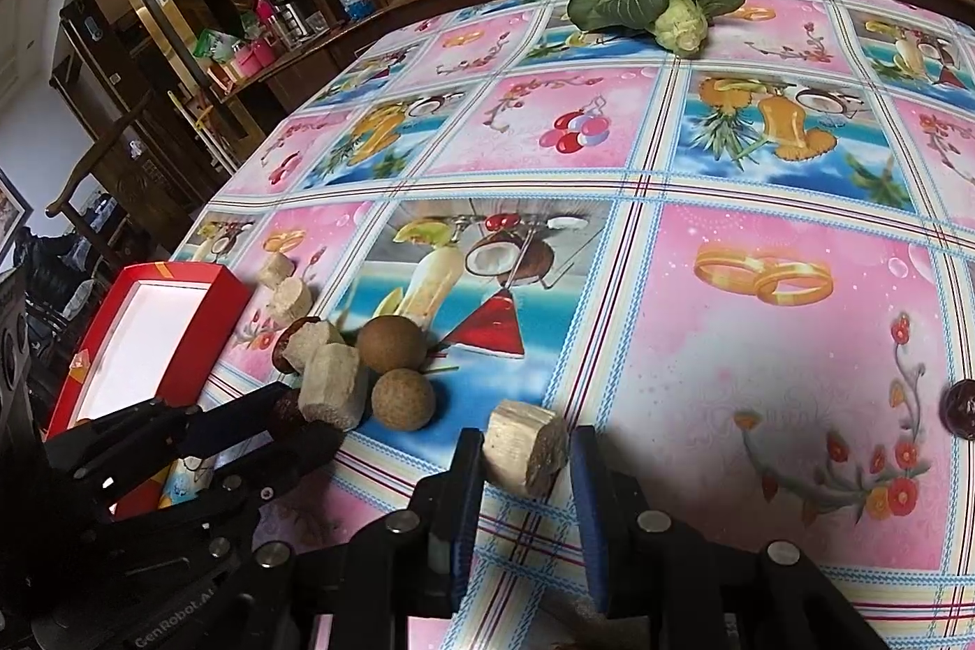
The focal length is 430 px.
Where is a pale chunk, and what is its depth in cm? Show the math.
Pixel: (526, 457)
Edge pixels: (513, 492), (534, 406)
Apparent span = sqrt((534 - 513)^2 + (492 - 406)^2) = 89 px
Real span ≈ 2.4 cm
Distance from the camera = focal length * real span / apparent span = 430 * 2.4 / 89 = 11.6 cm
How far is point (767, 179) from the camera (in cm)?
16.1
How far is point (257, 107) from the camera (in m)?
1.55
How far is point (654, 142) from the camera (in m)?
0.20
